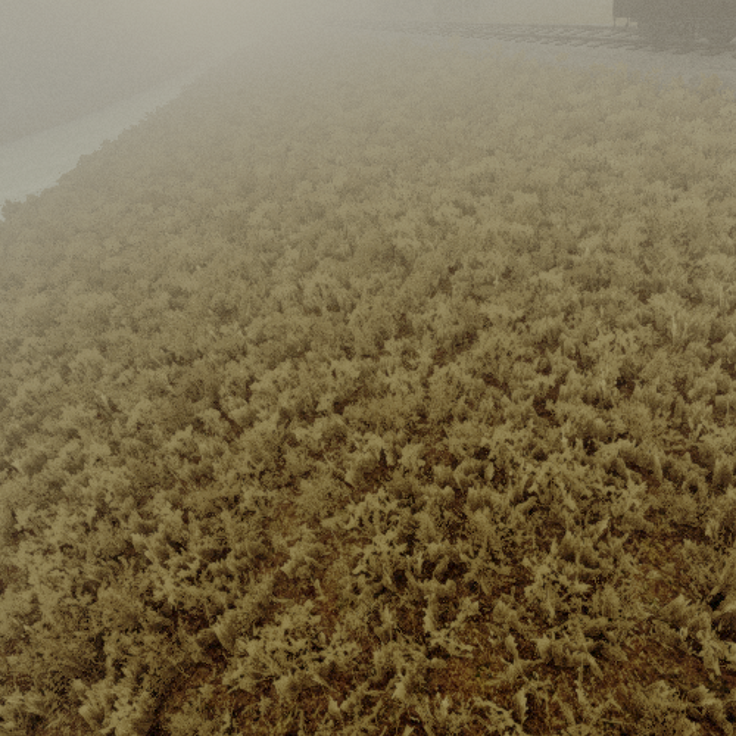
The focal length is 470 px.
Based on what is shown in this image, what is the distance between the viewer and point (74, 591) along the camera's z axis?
560cm

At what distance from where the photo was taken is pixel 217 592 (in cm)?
507

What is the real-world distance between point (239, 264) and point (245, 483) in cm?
553

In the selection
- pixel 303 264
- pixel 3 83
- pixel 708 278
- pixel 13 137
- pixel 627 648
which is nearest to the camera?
pixel 627 648

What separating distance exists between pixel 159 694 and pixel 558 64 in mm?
21314

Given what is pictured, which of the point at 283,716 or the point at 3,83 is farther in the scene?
the point at 3,83

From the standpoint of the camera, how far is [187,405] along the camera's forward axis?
7234 millimetres

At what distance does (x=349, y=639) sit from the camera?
4.76 meters

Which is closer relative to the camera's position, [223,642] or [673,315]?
[223,642]

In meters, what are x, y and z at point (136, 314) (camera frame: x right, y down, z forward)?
(-4.71, -1.12, 9.52)

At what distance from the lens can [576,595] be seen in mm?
4534

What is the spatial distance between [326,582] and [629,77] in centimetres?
1720

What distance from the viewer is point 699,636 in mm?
3906

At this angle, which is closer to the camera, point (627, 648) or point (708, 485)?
point (627, 648)

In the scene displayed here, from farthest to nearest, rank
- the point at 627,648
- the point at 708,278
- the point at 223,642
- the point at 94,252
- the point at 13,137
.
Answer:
the point at 13,137
the point at 94,252
the point at 708,278
the point at 223,642
the point at 627,648

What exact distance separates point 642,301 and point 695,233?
6.37ft

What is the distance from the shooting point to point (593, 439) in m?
5.46

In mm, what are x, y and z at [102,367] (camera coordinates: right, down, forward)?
(-5028, -45, 8932)

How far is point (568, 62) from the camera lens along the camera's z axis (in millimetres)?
16920

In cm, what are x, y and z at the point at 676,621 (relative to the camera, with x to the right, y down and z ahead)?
(267, 218, 423)

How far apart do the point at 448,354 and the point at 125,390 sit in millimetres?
5577

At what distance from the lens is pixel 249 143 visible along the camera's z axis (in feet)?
61.4

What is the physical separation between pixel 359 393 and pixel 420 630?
132 inches
